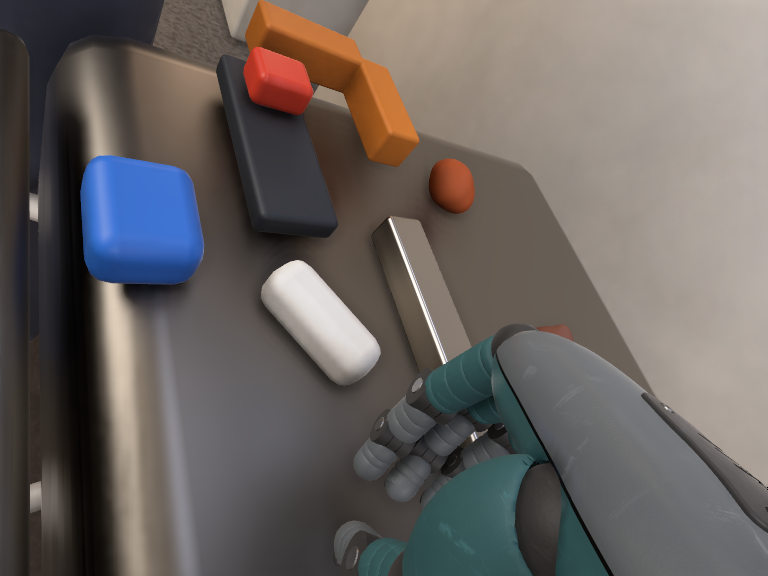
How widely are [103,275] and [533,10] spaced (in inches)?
54.71

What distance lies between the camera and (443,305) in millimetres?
285

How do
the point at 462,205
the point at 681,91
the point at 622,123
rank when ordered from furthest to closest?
the point at 622,123
the point at 681,91
the point at 462,205

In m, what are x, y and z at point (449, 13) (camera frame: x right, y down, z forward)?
(0.211, -0.882, 1.481)

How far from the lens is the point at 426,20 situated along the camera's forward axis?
156.3 centimetres

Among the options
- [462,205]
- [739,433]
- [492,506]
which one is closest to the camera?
[492,506]

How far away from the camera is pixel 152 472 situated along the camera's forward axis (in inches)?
6.98

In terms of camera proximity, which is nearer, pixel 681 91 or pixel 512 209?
pixel 512 209

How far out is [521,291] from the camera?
0.397m

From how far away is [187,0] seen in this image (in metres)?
2.192

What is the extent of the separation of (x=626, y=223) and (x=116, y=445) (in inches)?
43.57

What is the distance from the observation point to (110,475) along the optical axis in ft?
0.576

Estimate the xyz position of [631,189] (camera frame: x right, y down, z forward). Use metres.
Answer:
(0.558, -0.222, 1.040)

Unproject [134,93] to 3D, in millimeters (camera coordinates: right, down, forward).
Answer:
(-143, -112, 264)

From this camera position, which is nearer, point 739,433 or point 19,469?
point 19,469

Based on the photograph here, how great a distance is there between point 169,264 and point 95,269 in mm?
28

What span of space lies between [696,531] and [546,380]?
0.142 feet

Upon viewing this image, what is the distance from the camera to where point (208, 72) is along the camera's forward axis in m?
0.311

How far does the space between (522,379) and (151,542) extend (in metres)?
0.147

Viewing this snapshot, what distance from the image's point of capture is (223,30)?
2.234m

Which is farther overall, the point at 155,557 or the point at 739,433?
the point at 739,433

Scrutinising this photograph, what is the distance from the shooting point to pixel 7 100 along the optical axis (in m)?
0.207

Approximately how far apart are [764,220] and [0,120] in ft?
3.588
